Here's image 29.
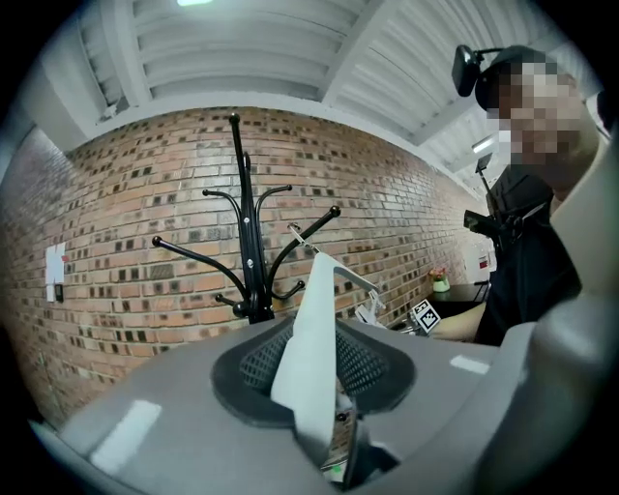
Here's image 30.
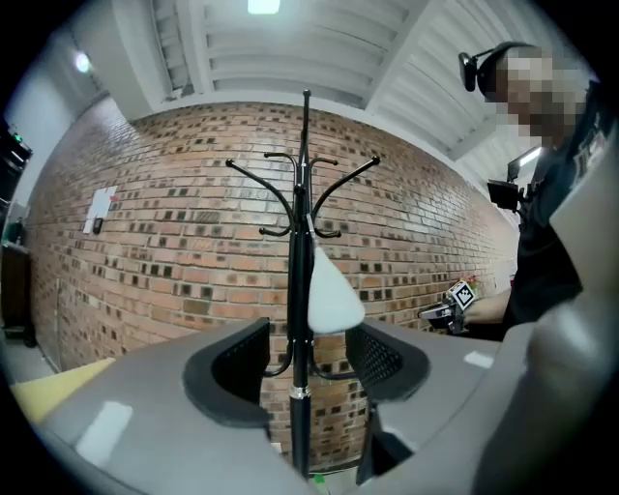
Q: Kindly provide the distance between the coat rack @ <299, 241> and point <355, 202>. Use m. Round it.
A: 0.51
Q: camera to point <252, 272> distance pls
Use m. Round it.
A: 0.53
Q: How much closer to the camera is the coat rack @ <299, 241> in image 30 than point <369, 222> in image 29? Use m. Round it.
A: 0.47
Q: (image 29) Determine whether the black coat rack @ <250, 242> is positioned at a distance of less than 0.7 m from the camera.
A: yep
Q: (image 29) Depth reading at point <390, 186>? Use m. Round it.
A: 0.94
